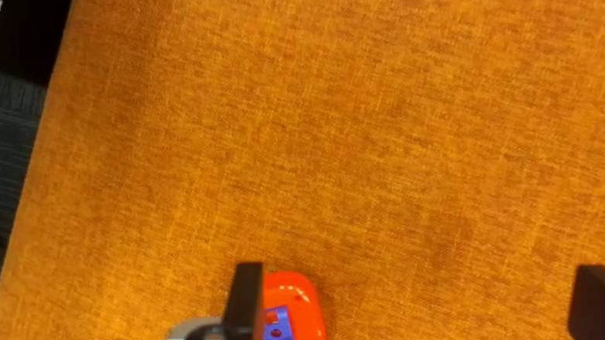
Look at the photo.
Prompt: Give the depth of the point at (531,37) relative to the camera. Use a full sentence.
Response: From the viewpoint of this photo, the point at (531,37) is 34.0 cm away.

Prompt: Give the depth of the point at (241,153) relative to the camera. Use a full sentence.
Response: From the viewpoint of this photo, the point at (241,153) is 37.1 cm away.

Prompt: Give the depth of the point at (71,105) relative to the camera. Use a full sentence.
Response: From the viewpoint of this photo, the point at (71,105) is 40.2 cm away.

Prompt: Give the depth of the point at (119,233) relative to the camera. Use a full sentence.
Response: From the viewpoint of this photo, the point at (119,233) is 38.4 cm away.

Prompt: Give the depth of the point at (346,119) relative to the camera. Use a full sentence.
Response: From the viewpoint of this photo, the point at (346,119) is 35.9 cm away.

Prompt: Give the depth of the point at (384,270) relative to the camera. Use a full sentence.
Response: From the viewpoint of this photo, the point at (384,270) is 34.7 cm away.

